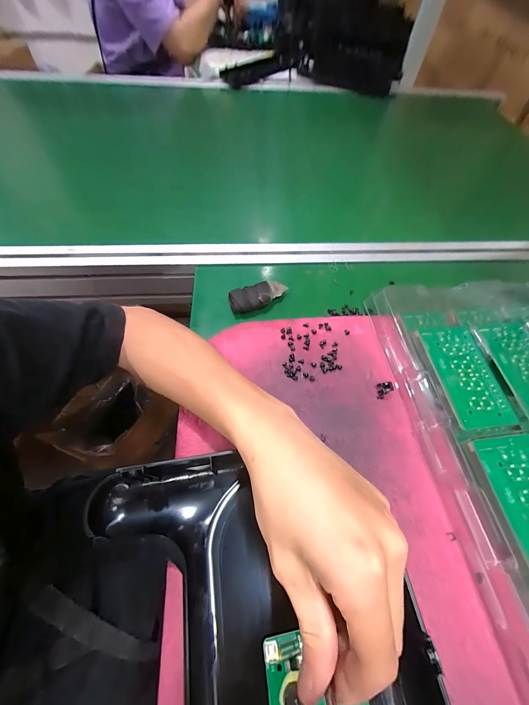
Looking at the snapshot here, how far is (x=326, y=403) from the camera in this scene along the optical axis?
0.272 metres

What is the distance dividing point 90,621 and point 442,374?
46.1cm

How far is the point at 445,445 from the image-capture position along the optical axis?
0.804ft

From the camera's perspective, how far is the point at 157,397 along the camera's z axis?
0.927 metres

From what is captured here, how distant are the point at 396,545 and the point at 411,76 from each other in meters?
1.016

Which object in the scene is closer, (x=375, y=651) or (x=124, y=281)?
(x=375, y=651)

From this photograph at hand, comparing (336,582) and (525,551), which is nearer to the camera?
(336,582)

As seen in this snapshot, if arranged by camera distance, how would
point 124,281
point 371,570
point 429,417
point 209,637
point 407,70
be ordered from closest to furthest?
point 371,570
point 209,637
point 429,417
point 124,281
point 407,70

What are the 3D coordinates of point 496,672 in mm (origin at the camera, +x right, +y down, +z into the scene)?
(155, 214, 182)

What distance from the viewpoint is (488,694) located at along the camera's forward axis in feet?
0.578

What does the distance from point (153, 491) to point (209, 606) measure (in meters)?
0.088

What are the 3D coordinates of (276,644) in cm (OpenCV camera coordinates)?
(0.8, 19.0, 17.7)

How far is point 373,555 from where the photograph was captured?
118 mm

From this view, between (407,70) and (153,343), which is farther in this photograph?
(407,70)

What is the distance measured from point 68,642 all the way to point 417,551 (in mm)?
368

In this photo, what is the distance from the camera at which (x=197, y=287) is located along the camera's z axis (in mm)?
360

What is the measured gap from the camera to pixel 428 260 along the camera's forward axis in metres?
0.395

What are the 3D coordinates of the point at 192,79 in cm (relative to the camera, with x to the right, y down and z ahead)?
(-19.4, -73.4, 74.0)

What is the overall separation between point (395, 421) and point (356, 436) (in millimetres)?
43

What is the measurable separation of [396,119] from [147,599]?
3.857 ft

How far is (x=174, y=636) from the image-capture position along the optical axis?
186 mm

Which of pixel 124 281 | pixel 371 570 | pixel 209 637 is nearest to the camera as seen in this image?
pixel 371 570

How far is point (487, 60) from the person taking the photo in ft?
3.463
